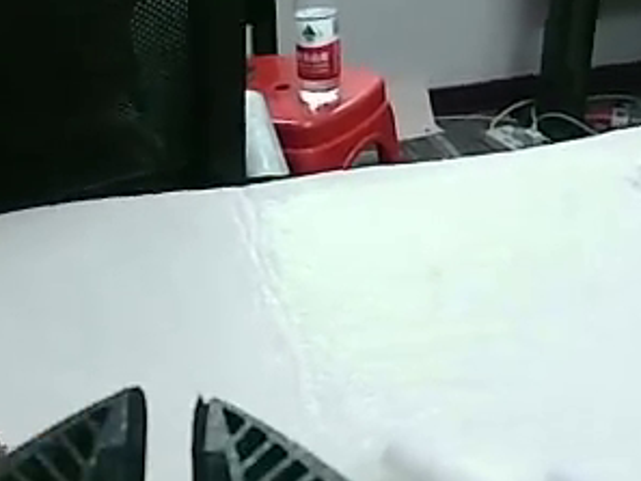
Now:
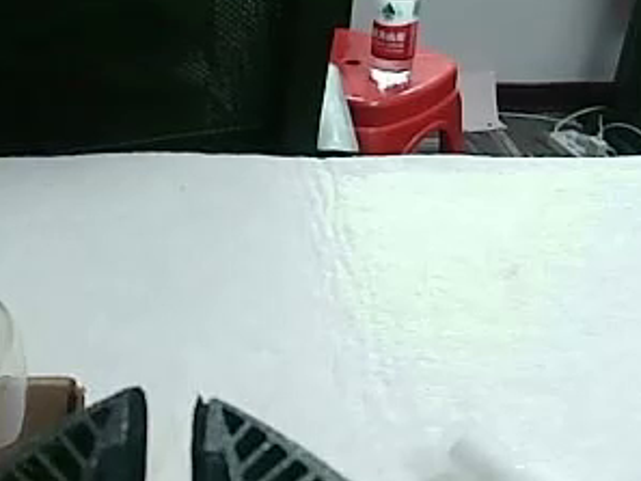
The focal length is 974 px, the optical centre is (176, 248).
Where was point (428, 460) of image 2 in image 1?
[363, 468]
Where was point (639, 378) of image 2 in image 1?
[562, 363]
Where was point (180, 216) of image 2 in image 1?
[109, 261]
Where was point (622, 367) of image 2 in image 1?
[545, 354]
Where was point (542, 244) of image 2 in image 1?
[461, 244]
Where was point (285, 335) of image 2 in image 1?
[219, 365]
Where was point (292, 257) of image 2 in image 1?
[221, 288]
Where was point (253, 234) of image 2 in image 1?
[181, 269]
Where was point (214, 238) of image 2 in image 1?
[144, 278]
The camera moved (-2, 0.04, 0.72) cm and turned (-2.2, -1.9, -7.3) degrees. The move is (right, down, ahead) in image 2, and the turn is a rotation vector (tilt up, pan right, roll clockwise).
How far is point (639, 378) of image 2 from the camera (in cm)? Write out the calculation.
Match in image 1: (562, 363)
Lens distortion: small
Without the rotation = (562, 363) rotated by (2.2, 1.9, 7.3) degrees = (582, 377)
Shift in x = 582 − 639 = -57 px
Pixels from centre = 582 − 176 = 406 px
Depth = (focal length × move right − pixels from centre × move ahead) / shift = (974 × (-2) − 406 × 0.72) / (-57) = (-1948 − 292.32) / (-57) = -2240.32 / (-57) = 39.3 cm
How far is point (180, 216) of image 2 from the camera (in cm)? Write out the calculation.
Match in image 1: (109, 261)
Lens distortion: small
Without the rotation = (109, 261) rotated by (2.2, 1.9, 7.3) degrees = (143, 217)
Shift in x = 143 − 180 = -37 px
Pixels from centre = 143 − 176 = -33 px
Depth = (focal length × move right − pixels from centre × move ahead) / shift = (974 × (-2) − (-33) × 0.72) / (-37) = (-1948 − (-23.76)) / (-37) = -1924.24 / (-37) = 52.0 cm
